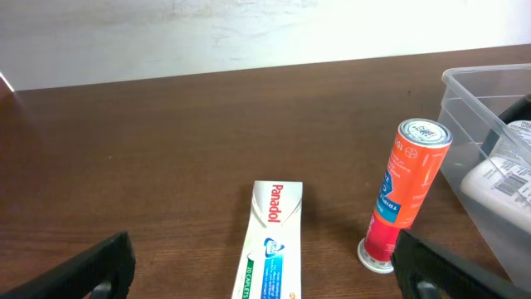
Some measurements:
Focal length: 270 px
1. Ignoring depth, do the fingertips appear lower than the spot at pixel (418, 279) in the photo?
No.
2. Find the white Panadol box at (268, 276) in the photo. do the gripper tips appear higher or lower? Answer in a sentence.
In the photo, the gripper tips appear higher than the white Panadol box at (268, 276).
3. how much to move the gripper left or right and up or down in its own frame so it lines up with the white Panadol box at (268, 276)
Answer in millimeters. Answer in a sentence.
The sideways and vertical offset from the gripper's axis to the white Panadol box at (268, 276) is 2 mm to the right and 104 mm down.
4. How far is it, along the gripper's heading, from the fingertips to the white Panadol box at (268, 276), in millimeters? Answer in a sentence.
Along where the gripper points, the separation between its tips and the white Panadol box at (268, 276) is 70 mm.
